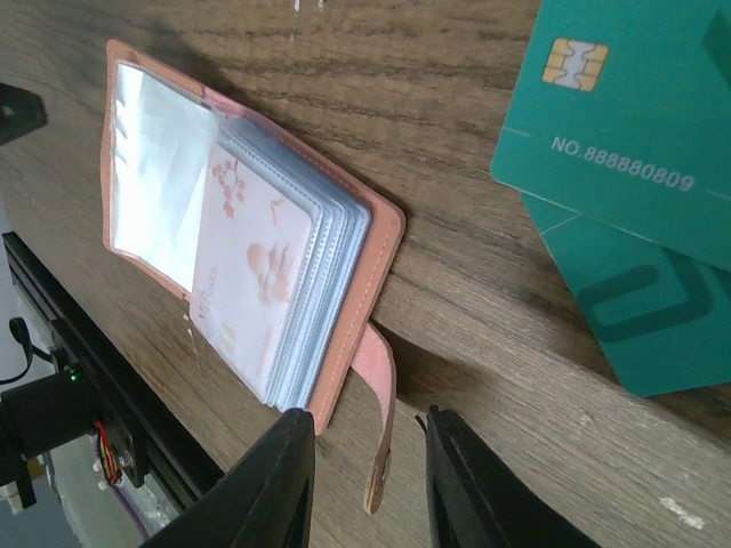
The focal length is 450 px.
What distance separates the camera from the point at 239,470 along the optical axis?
0.216 ft

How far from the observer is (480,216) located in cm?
11.3

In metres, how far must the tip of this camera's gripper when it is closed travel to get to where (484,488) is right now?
0.037

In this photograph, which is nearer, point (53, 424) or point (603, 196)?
point (603, 196)

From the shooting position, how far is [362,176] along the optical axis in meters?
0.136

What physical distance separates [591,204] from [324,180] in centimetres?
7.8

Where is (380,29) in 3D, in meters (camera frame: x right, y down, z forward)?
(0.005, -0.066, 0.119)

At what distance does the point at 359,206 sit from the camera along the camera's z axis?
13.3 cm

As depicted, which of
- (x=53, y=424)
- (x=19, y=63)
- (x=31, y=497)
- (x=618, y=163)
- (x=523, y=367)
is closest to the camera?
(x=618, y=163)

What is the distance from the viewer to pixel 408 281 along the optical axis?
0.134 meters

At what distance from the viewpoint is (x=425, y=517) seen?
155 mm

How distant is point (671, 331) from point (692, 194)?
0.028 m

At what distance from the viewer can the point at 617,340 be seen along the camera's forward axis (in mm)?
97

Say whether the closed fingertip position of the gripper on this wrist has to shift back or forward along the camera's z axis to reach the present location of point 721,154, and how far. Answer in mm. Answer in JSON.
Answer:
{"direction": "back", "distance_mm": 18}

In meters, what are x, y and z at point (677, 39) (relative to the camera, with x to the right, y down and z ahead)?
(0.055, -0.041, 0.077)

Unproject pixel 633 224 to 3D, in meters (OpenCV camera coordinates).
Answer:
(0.054, -0.010, 0.089)

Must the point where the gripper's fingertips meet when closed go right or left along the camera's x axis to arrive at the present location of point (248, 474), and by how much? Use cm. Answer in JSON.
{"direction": "left", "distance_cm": 1.8}

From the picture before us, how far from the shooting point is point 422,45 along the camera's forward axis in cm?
11.2

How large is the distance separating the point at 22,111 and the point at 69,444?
20.91 inches

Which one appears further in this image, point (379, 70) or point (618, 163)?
point (379, 70)

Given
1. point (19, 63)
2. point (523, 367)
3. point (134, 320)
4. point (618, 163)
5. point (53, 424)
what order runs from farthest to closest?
point (53, 424)
point (19, 63)
point (134, 320)
point (523, 367)
point (618, 163)

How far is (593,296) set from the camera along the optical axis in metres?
0.098

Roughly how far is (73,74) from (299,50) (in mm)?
214

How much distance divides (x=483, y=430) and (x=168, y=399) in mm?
243

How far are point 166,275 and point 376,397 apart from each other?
0.413 ft

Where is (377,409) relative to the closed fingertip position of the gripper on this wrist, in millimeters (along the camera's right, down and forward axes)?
(3, 14, 63)

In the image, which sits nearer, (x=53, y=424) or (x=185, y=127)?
(x=185, y=127)
